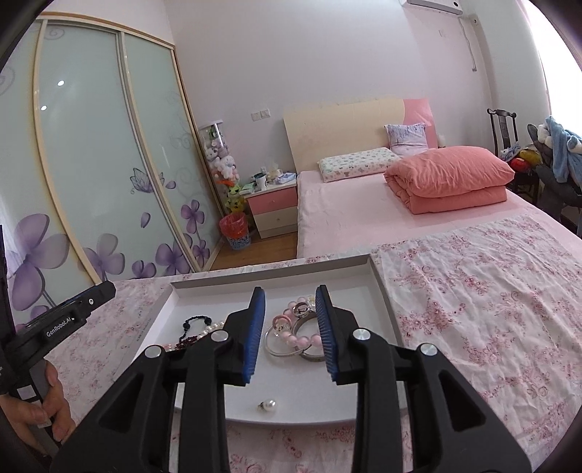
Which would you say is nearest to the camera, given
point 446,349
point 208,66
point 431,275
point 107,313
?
point 446,349

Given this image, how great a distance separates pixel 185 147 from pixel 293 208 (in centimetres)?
114.7

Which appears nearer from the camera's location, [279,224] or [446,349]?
[446,349]

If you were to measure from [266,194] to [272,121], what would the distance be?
2.379 feet

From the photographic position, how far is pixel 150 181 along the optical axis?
4.274ft

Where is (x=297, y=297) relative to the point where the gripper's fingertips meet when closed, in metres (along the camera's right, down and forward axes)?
(0.008, 0.045, 0.164)

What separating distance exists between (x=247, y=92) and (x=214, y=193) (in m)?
1.077

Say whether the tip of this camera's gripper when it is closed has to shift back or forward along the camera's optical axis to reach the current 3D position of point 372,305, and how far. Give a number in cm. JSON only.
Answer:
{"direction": "forward", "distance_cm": 11.7}

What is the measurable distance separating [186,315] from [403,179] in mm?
1188

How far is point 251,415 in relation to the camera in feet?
0.525

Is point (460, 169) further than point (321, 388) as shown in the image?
Yes

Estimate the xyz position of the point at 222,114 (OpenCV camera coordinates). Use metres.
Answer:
(-0.666, -1.181, 1.888)

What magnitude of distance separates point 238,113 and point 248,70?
0.454 m

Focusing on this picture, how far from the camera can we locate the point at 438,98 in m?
1.629

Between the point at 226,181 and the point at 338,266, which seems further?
the point at 226,181

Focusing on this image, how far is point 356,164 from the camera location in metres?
1.613

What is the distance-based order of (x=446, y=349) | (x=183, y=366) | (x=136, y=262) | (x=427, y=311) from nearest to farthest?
1. (x=183, y=366)
2. (x=446, y=349)
3. (x=427, y=311)
4. (x=136, y=262)

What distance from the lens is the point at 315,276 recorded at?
0.304 m

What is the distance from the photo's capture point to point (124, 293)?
1.357 feet

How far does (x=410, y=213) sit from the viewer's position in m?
1.003

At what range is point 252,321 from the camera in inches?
3.64

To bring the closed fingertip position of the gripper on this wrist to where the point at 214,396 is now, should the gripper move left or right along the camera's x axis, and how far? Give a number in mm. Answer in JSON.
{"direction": "left", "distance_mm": 24}

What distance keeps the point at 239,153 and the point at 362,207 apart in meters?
1.424

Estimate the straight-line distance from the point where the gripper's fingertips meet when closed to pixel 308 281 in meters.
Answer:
0.180

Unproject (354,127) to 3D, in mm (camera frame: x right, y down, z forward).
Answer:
(584, -996, 1824)

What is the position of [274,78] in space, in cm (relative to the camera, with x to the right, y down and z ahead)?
(-14.9, -146.2, 171.3)

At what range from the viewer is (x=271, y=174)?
6.601ft
